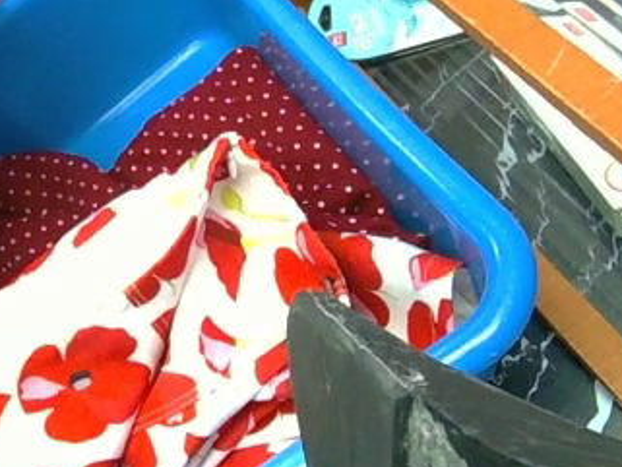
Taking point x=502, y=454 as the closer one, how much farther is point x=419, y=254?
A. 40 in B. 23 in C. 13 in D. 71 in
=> C
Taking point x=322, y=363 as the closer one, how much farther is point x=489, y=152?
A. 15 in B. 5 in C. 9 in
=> A
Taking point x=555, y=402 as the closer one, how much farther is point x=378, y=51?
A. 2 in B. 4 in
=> B
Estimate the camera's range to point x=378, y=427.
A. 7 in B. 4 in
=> B
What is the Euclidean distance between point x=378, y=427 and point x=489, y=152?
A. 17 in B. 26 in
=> A
